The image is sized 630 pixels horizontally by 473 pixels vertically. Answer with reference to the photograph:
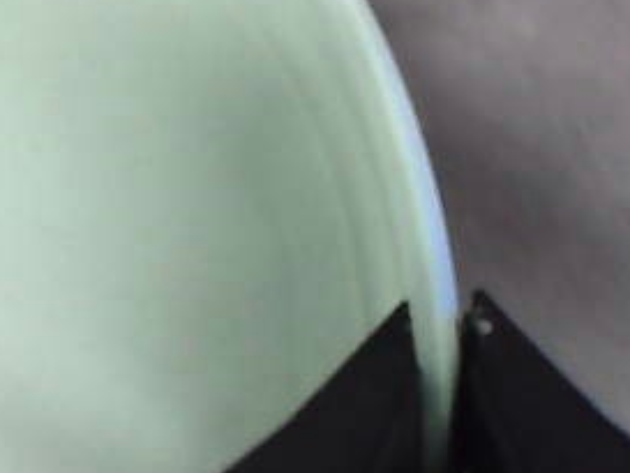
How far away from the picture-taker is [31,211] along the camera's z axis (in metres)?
0.193

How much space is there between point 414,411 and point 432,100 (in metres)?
0.278

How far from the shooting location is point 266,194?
16.0 cm

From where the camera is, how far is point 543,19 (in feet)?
1.190

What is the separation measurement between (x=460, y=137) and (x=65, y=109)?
0.205 metres

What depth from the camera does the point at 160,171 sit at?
0.173m

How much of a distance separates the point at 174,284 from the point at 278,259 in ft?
0.075

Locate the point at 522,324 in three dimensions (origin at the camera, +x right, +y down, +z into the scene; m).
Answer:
(0.067, 0.029, 0.340)

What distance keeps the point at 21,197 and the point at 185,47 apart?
0.159ft

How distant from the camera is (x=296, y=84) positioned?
0.149 meters

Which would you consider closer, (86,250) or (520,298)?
(86,250)

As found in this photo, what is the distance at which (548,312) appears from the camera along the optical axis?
338mm

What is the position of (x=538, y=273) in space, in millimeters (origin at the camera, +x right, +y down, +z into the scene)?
(73, 13, 343)

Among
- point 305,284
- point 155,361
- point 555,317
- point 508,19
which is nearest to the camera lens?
point 305,284

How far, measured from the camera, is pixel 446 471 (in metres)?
0.115

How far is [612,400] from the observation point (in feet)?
1.054

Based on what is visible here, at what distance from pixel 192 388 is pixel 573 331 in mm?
185

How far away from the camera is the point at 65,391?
19.5 cm

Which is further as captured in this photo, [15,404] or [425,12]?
[425,12]

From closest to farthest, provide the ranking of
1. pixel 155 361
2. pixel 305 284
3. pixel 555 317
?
pixel 305 284, pixel 155 361, pixel 555 317

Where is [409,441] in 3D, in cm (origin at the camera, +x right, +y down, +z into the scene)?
(0.9, 2.0, 10.5)

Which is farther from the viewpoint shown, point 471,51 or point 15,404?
point 471,51
